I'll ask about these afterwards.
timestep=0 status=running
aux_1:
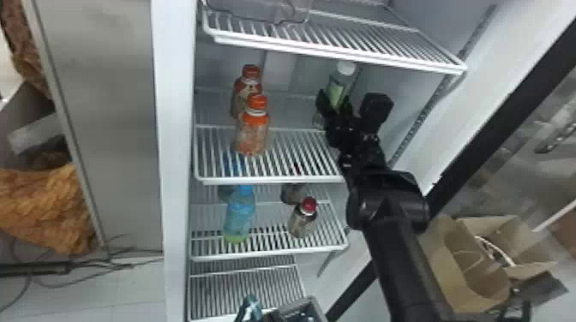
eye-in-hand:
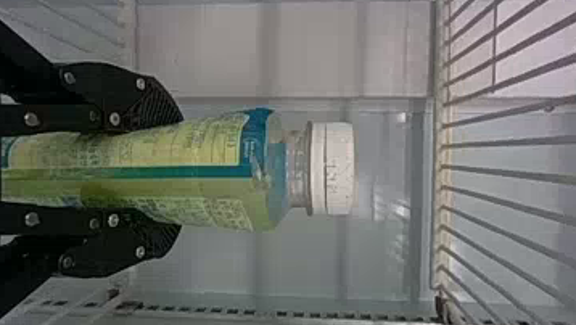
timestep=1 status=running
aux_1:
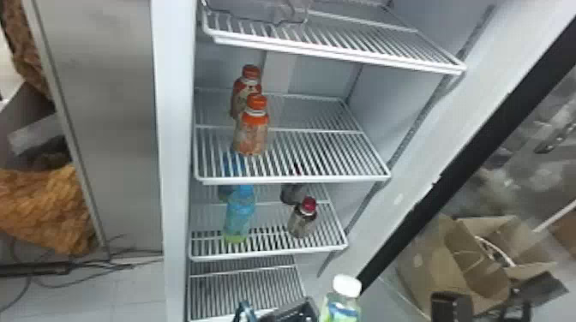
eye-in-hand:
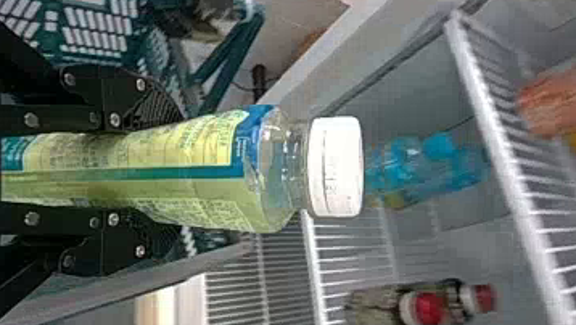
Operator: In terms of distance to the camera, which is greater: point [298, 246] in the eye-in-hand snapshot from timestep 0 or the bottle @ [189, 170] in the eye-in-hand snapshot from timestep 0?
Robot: point [298, 246] in the eye-in-hand snapshot from timestep 0
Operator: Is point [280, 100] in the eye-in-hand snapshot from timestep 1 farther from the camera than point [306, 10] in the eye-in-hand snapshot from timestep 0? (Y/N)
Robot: Y
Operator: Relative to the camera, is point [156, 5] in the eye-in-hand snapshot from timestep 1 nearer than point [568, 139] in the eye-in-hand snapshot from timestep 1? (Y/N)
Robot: Y
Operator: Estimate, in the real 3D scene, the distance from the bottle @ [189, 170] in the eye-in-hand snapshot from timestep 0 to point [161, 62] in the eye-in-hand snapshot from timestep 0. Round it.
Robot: 9 inches
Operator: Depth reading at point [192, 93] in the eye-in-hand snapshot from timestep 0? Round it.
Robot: 13 inches
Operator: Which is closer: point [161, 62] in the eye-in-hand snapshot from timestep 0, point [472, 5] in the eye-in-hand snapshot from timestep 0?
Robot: point [472, 5] in the eye-in-hand snapshot from timestep 0
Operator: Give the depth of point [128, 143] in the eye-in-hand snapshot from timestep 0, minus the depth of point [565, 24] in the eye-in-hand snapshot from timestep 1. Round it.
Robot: -12 inches
